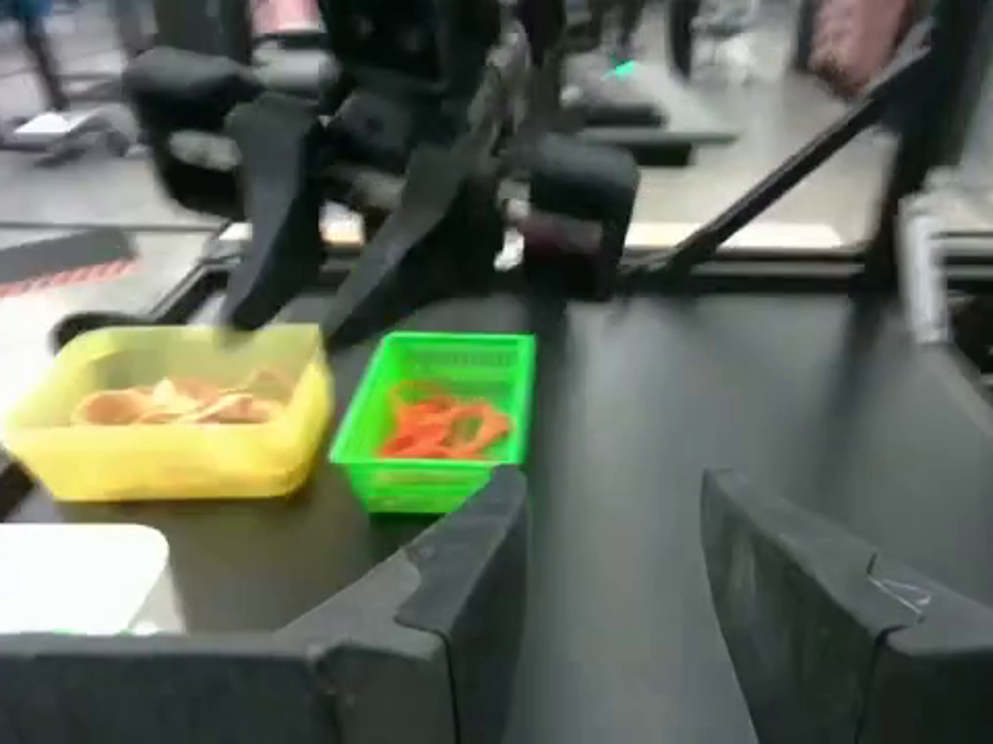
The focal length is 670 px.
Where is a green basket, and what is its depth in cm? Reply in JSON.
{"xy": [478, 362], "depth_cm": 52.7}
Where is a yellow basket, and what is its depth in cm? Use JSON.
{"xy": [170, 461], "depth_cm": 42.5}
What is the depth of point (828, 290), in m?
0.720
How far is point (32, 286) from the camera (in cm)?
257.0
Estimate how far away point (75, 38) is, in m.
4.348
